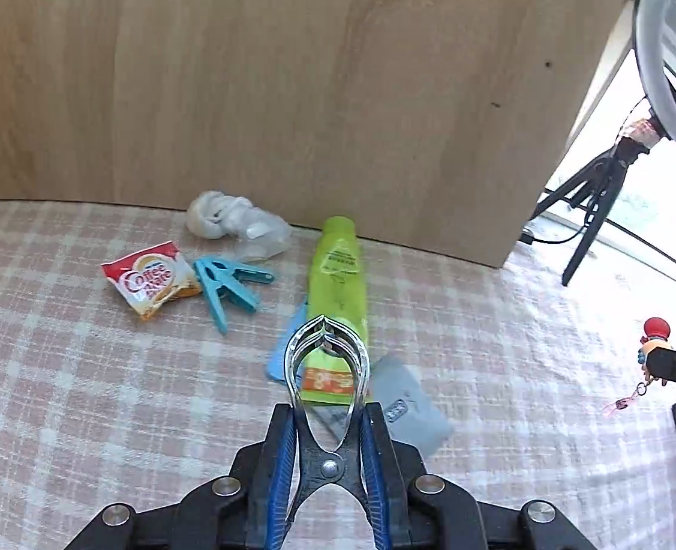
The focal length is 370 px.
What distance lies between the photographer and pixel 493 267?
345 millimetres

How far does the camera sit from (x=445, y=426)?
22.1 centimetres

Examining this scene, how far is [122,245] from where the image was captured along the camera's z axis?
9.67 inches

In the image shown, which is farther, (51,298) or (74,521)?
(51,298)

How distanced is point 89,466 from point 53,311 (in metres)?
0.111

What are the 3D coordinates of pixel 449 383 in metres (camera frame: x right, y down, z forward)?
(0.079, 0.075, 0.244)

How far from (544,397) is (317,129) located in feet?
0.900

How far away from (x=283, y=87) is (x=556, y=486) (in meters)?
0.351

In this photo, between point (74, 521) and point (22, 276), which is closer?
point (74, 521)

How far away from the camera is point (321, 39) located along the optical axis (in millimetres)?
214

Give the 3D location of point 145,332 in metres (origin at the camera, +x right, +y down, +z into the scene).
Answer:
(-0.121, 0.034, 0.208)

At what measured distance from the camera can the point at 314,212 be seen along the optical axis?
0.975ft

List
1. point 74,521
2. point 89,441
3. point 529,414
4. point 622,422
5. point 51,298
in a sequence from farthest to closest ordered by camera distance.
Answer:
point 622,422, point 529,414, point 51,298, point 89,441, point 74,521

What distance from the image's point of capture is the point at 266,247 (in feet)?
0.854

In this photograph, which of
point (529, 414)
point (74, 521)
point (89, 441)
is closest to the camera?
point (74, 521)

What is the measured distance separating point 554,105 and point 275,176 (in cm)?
23.8

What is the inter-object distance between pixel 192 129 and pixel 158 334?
0.149 meters

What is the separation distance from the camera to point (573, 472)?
0.713 ft

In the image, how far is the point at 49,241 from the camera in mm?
229

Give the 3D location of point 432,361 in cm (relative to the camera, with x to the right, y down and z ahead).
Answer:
(6.7, 6.0, 25.2)

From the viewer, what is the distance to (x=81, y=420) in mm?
160

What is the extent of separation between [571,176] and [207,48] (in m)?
0.396

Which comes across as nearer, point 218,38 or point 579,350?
point 218,38
